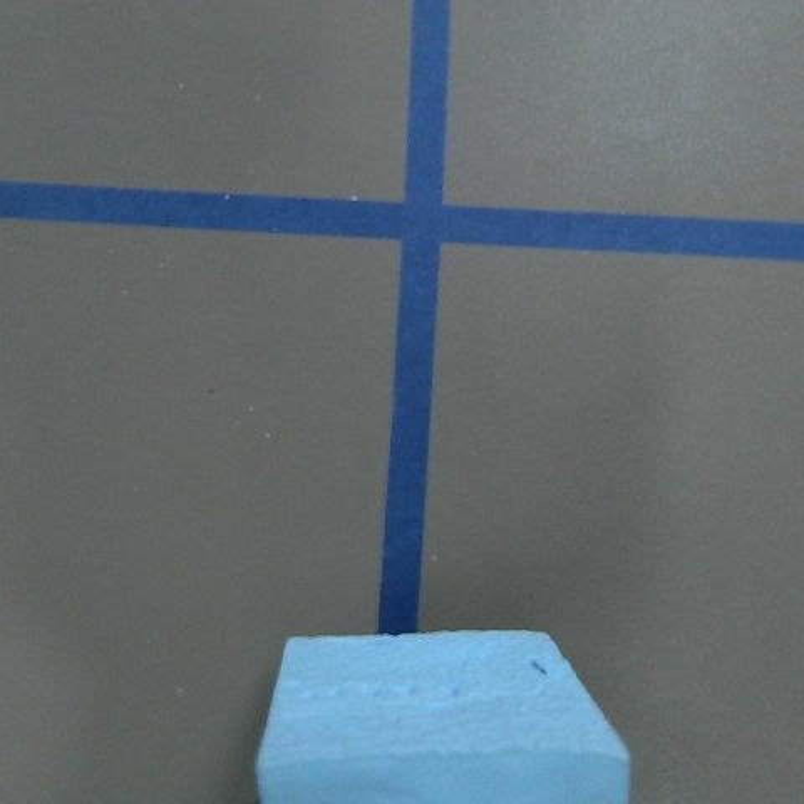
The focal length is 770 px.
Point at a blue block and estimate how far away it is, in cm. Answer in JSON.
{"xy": [449, 716], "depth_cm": 12.8}
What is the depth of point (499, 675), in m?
0.14
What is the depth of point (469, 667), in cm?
14.8
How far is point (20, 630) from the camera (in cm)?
19.8
